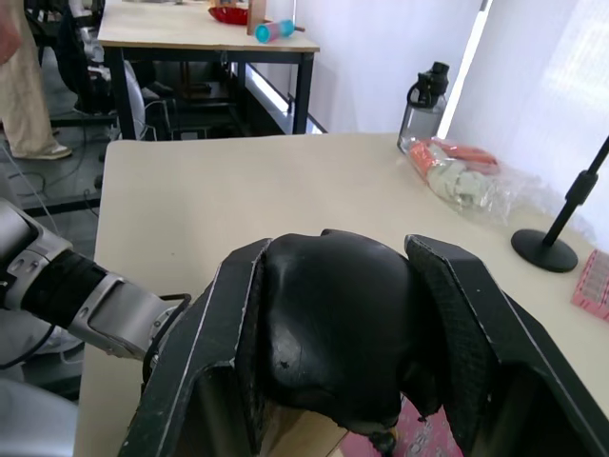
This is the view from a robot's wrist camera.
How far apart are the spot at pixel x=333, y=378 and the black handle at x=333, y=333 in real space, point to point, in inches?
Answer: 0.3 inches.
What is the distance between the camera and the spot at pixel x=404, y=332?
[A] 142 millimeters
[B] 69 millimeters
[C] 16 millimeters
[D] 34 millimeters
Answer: B
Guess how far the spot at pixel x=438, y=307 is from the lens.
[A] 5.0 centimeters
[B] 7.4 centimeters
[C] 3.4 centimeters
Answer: B
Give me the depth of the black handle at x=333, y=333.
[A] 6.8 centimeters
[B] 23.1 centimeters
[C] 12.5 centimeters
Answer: A
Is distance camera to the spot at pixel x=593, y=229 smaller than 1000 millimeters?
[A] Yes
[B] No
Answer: A
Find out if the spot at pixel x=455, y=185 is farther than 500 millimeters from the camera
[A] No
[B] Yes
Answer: B
